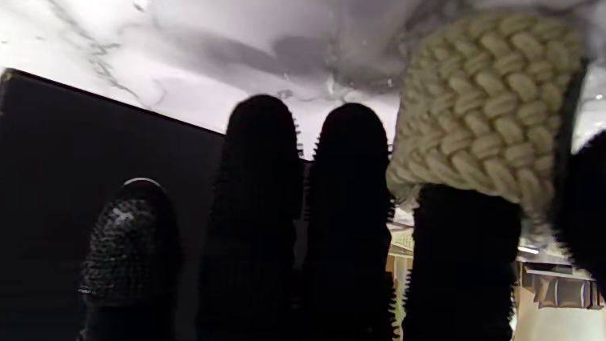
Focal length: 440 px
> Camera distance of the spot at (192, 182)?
18.1 cm
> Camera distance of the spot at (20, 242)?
14.2 cm
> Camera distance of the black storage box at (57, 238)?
14.9 cm
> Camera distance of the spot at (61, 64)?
13.6 cm
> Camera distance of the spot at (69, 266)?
15.0 cm
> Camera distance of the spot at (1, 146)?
14.2 cm
